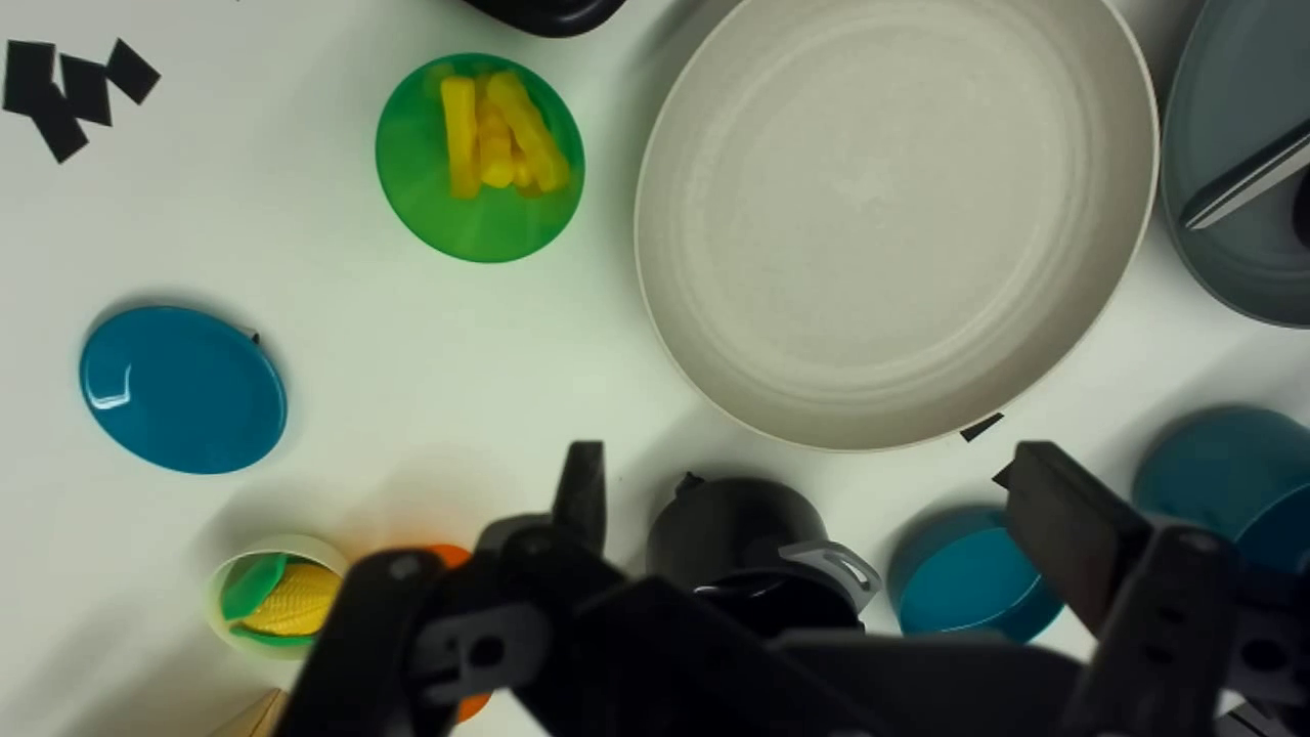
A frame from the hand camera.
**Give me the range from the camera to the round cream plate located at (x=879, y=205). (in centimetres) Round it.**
38 centimetres.

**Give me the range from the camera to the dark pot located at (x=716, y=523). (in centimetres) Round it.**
39 centimetres.

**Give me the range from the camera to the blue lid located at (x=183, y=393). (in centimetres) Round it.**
39 centimetres.

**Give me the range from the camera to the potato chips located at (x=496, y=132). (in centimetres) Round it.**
31 centimetres.

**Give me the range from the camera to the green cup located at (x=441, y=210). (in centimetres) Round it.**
31 centimetres.

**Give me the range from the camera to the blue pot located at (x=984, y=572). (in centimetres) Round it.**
47 centimetres.

